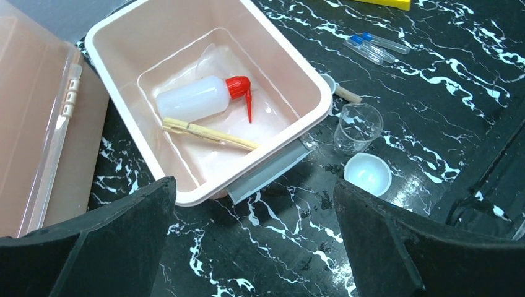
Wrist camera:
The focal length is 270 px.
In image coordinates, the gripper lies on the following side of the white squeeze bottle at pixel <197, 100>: right.
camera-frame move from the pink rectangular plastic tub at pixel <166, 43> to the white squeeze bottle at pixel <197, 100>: 5.5 centimeters to the right, 9.8 centimeters down and 2.0 centimeters back
